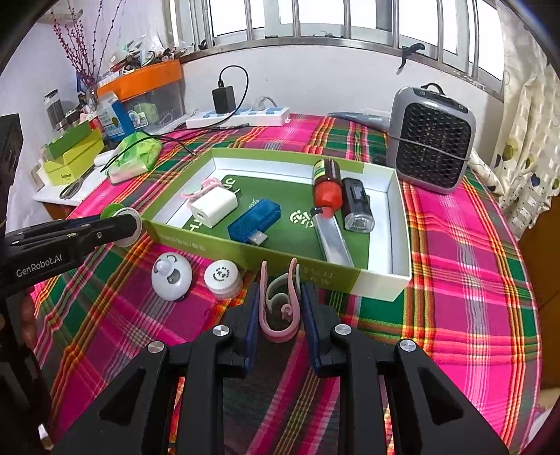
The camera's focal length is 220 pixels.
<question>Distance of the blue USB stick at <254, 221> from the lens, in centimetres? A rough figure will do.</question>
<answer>19 cm.</answer>
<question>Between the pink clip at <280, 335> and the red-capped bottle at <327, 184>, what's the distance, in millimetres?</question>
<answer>153 mm.</answer>
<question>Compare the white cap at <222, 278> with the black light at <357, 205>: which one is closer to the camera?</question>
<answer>The white cap.</answer>
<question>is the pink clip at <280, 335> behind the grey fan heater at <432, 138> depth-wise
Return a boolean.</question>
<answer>False</answer>
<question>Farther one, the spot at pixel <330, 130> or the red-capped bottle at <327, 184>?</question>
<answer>The spot at pixel <330, 130>.</answer>
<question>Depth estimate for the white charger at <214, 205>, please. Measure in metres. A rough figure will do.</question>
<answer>0.20 m.</answer>
